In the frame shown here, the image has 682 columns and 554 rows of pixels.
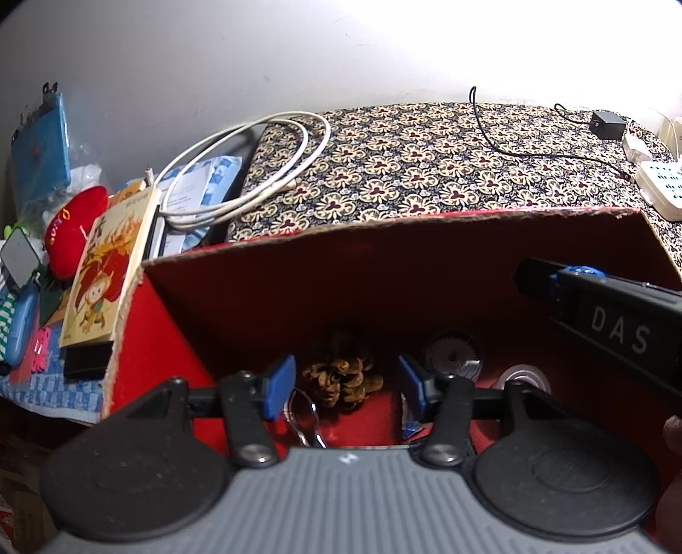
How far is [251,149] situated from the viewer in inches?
19.84

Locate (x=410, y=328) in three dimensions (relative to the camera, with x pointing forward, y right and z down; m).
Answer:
(0.217, 0.040, 0.031)

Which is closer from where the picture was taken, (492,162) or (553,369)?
(553,369)

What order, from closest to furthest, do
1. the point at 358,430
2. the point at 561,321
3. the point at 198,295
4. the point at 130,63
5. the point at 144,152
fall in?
the point at 561,321 → the point at 198,295 → the point at 358,430 → the point at 130,63 → the point at 144,152

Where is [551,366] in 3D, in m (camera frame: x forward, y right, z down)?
(0.200, 0.150, 0.063)

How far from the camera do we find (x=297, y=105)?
44.9 cm

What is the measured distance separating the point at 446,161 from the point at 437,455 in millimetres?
354

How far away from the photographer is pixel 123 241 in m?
0.296

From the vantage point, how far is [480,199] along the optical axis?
0.307 m

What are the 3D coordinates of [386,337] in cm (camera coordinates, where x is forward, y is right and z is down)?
(22.6, 2.5, 3.9)

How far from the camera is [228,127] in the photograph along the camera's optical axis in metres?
0.467

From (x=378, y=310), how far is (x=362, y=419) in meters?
0.077

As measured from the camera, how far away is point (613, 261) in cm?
14.7

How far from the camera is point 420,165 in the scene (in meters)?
0.347

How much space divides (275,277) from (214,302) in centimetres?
4.3

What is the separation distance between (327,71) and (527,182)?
1.073 ft

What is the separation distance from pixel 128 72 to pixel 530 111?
0.673 meters

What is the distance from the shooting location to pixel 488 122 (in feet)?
1.299

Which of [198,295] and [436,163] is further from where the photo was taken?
[436,163]

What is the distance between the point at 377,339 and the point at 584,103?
0.587 m

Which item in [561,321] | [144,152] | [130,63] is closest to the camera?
[561,321]

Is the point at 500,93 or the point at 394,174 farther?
the point at 500,93

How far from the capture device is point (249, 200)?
32.6 centimetres
